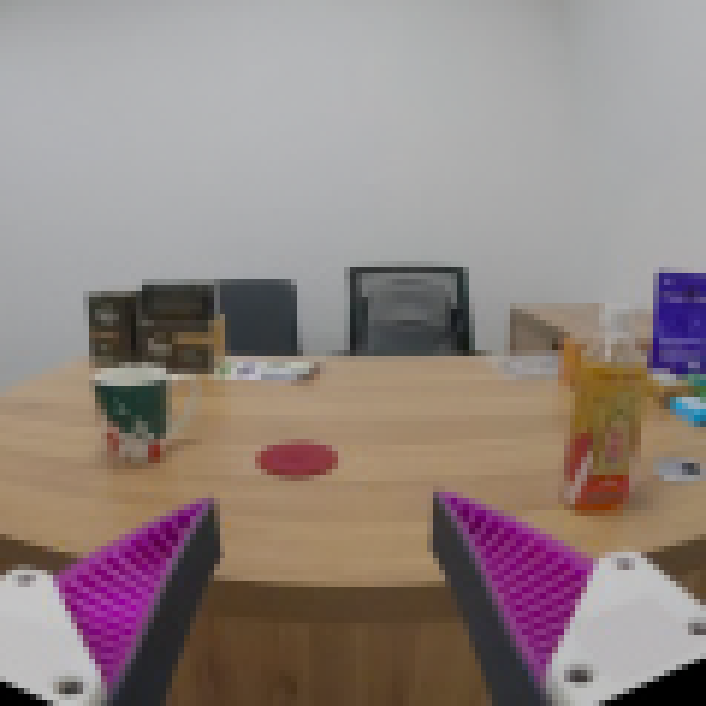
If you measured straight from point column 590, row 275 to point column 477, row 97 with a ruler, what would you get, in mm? 902
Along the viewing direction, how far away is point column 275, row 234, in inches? 79.5
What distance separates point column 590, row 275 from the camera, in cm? 207.2
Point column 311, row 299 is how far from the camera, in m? 2.080
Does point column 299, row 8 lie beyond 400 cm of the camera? nope
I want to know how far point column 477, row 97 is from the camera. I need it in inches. 76.4
